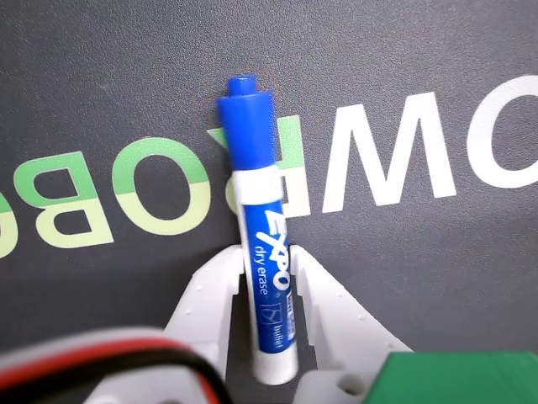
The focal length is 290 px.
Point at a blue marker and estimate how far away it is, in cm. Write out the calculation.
Position in the image: (262, 244)
Edges: (240, 232), (286, 226)
Size in the image = √((286 - 240)² + (232 - 226)²) = 46 px
Real size ≈ 1.7 cm
Depth = focal length × real size / size in the image = 290 × 1.7 / 46 = 10.7 cm
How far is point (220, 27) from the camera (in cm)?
9.6
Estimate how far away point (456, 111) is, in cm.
10.2
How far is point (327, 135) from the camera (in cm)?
10.6
